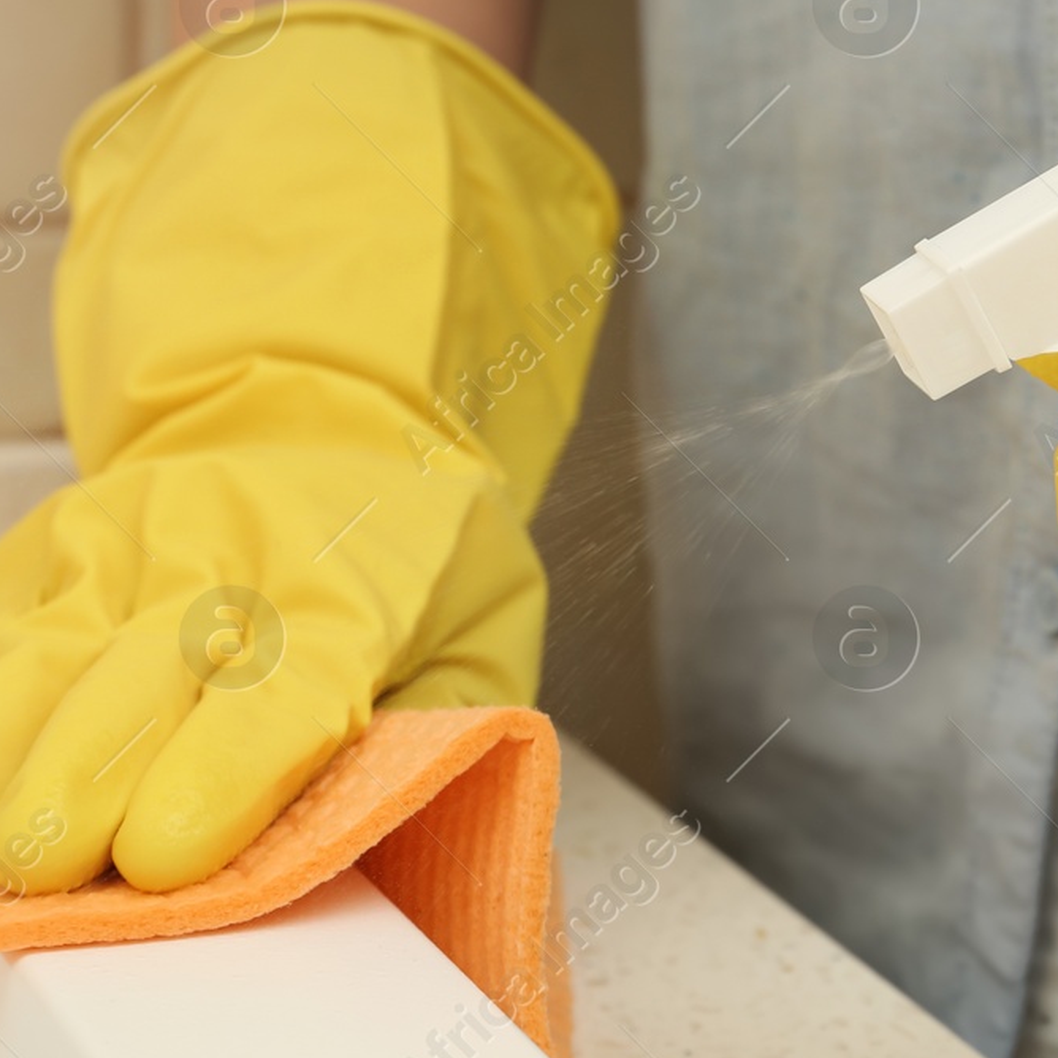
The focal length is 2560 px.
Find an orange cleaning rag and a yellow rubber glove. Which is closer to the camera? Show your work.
Orange cleaning rag: pixel (350, 813), depth ≈ 50.6 cm
Yellow rubber glove: pixel (252, 456), depth ≈ 60.2 cm
Compare the depths: 50.6 < 60.2
Answer: orange cleaning rag
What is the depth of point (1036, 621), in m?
0.675
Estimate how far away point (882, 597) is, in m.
0.733
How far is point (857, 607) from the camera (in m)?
0.743
